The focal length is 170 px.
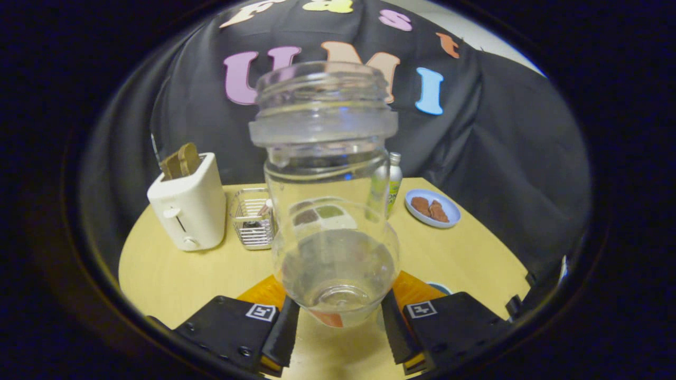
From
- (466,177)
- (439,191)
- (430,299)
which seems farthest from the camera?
(466,177)

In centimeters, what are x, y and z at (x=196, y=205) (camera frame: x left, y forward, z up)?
(23.4, 20.1, -1.5)

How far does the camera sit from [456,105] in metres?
0.649

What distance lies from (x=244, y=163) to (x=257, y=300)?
62.4cm

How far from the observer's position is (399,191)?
59.1 cm

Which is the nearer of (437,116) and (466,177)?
(437,116)

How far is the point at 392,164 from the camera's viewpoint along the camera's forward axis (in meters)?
0.342

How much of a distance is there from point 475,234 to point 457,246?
0.369ft

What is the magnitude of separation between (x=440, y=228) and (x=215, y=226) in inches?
20.98

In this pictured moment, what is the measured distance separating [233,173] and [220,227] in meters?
0.380

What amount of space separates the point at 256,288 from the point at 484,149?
1109 millimetres

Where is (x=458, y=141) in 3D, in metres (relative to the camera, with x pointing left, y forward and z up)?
(-0.639, 0.759, 0.355)

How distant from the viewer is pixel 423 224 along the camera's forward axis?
1.410 ft

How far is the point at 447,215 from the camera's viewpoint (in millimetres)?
457

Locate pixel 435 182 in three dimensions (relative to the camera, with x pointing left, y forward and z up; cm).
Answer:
(-49.7, 83.0, 8.9)

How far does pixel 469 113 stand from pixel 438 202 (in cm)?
73.8

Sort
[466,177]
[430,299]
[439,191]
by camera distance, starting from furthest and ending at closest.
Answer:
1. [466,177]
2. [439,191]
3. [430,299]

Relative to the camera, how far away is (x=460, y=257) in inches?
12.08

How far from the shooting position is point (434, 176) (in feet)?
2.687

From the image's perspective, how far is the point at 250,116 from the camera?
482 mm

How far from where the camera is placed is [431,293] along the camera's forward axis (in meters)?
0.081

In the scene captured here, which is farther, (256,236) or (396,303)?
(256,236)
